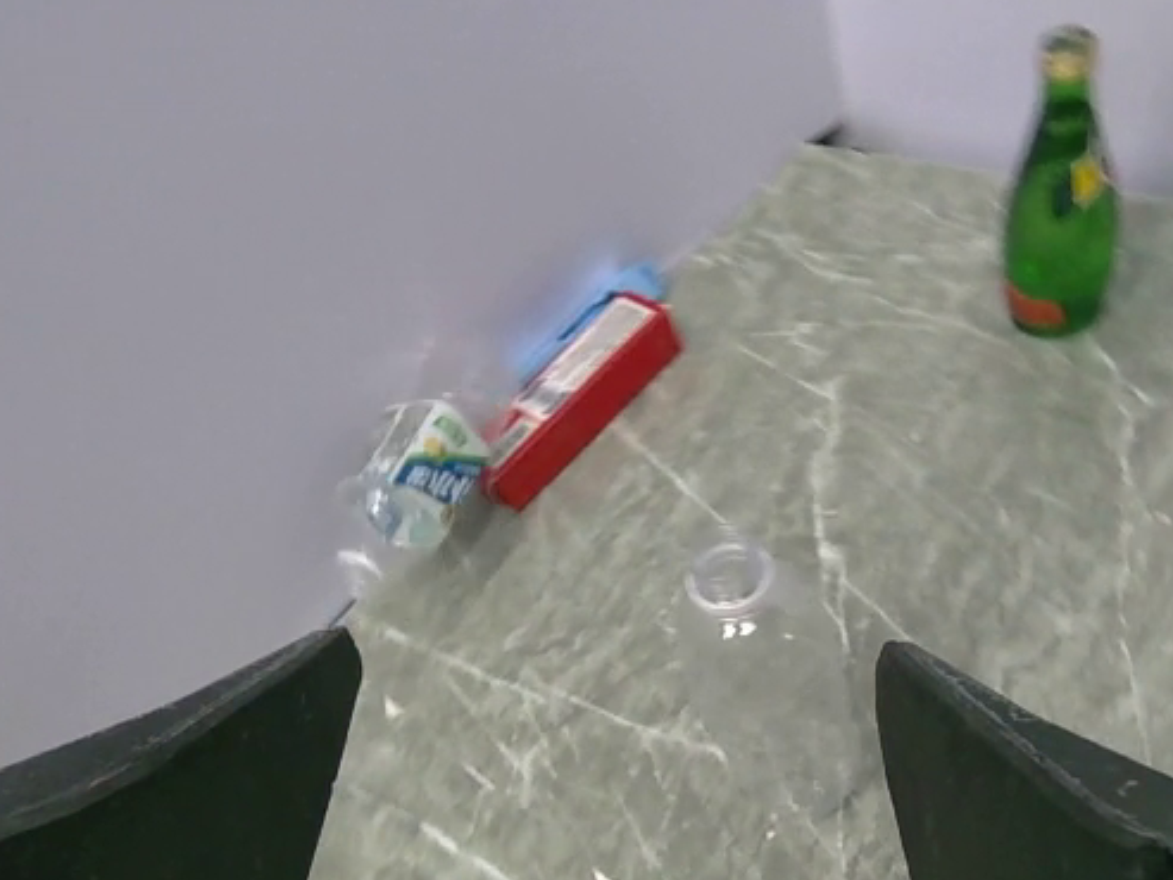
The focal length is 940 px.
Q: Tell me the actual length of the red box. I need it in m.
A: ~0.188m.
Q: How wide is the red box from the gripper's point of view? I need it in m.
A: ~0.062m.
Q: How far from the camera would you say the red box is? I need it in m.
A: ~0.678m.
